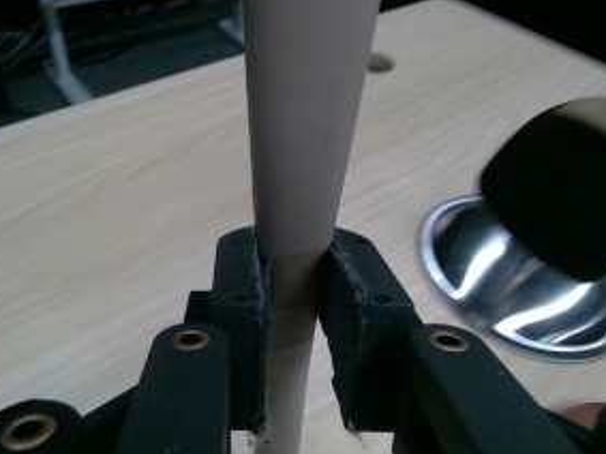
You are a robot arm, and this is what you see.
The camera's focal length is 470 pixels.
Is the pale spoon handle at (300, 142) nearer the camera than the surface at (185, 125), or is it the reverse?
pale spoon handle at (300, 142)

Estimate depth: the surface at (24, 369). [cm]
23.5

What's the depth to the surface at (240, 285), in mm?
78

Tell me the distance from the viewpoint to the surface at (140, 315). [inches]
10.6

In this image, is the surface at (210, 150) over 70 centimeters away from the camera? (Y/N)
N

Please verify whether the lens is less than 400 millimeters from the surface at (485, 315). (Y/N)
Y

